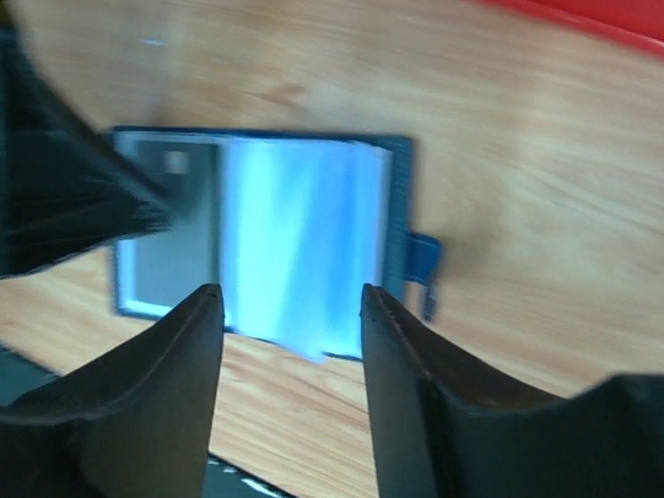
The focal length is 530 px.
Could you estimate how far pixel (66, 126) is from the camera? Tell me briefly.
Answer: 179 millimeters or so.
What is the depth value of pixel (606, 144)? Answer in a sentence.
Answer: It's about 201 millimeters away.
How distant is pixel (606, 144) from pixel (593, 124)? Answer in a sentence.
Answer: They're about 9 millimeters apart.
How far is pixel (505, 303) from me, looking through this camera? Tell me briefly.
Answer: Roughly 227 millimeters.
